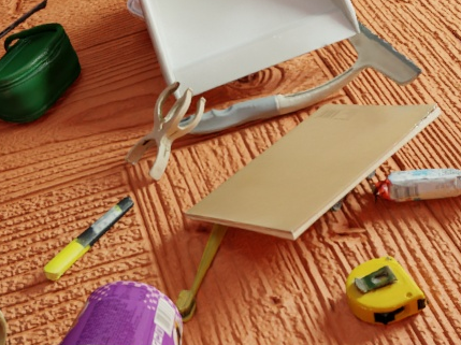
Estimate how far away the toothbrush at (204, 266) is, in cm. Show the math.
Opposite edges: (219, 223), (181, 317)
Physical size across the view ≈ 9.3 cm
Apparent size = √((219 − 181)² + (317 − 223)²) = 101 px
Focal length ≈ 990 px
Depth = focal length × physical size / apparent size = 990 × 9.3 / 101 = 91.2 cm
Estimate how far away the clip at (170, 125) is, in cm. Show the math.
Opposite edges: (203, 97), (152, 179)
Physical size across the view ≈ 10.0 cm
Apparent size = √((203 − 152)² + (179 − 97)²) = 97 px
Depth = focal length × physical size / apparent size = 990 × 10.0 / 97 = 102.1 cm
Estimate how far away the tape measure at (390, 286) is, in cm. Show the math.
Opposite edges: (345, 293), (424, 293)
Physical size across the view ≈ 6.6 cm
Apparent size = 424 − 345 = 79 px
Depth = focal length × physical size / apparent size = 990 × 6.6 / 79 = 82.7 cm
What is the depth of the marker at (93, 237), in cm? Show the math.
Opposite edges: (46, 277), (131, 197)
Physical size across the view ≈ 11.3 cm
Apparent size = √((131 − 46)² + (277 − 197)²) = 117 px
Depth = focal length × physical size / apparent size = 990 × 11.3 / 117 = 95.6 cm
